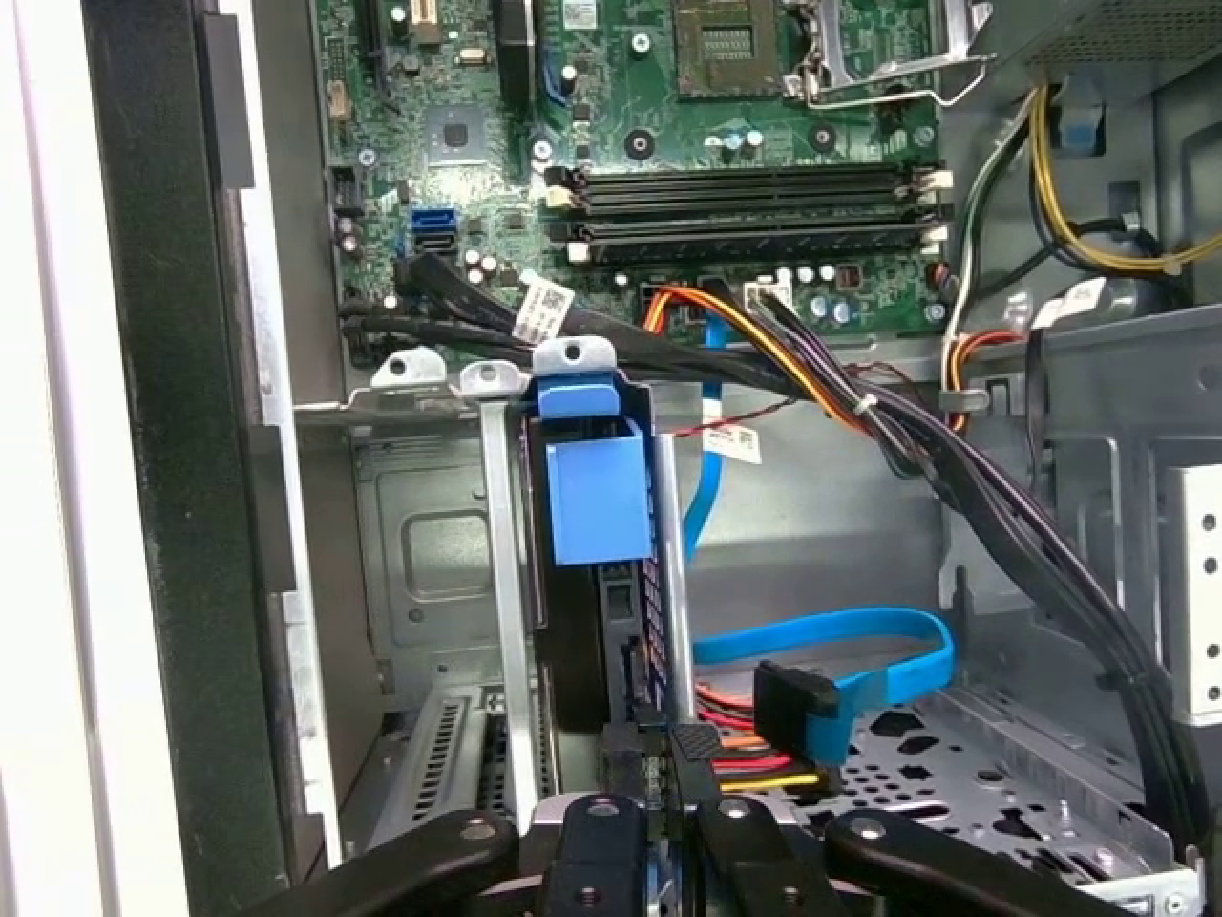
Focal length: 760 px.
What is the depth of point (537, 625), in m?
0.167
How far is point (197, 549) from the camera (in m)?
0.137
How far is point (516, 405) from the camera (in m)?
0.164
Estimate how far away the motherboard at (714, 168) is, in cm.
29.8
